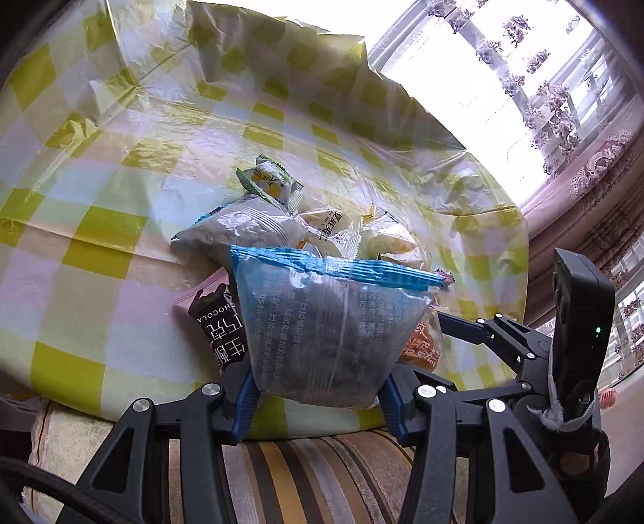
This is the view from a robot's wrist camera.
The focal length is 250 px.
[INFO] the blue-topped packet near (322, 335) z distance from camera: 77 mm.
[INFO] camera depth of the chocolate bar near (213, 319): 127 mm.
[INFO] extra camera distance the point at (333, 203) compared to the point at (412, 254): 41 mm.
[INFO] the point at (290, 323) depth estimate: 77 mm.
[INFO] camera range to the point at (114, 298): 117 mm.
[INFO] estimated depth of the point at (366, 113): 479 mm.
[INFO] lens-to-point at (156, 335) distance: 123 mm.
